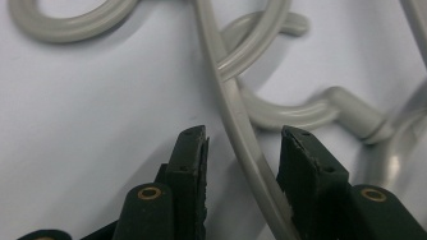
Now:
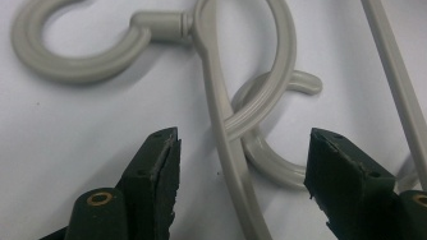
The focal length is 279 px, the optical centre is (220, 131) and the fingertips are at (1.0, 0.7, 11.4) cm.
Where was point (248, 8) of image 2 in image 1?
out of view
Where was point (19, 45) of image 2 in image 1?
[17, 13]
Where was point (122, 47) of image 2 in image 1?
[112, 3]
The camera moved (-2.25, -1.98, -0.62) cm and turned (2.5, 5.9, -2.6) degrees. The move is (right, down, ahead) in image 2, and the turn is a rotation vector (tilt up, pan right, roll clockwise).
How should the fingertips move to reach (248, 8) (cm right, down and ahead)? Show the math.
In image 1: out of view, so can't triangulate
Depth by eye ≈ 17.1 cm
Right of the camera = (x − centre x) × depth / focal length = (248 − 220) × 17.1 / 279 = 1.7 cm
Down from the camera = (y − centre y) × depth / focal length = (8 − 131) × 17.1 / 279 = -7.5 cm
From the fingertips = (right, down, depth) − fingertips = (1.7, -7.5, 17.1) − (1.0, 0.7, 11.4) = (0.7, -8.2, 5.7) cm
Would the fingertips close on that exact spot? no
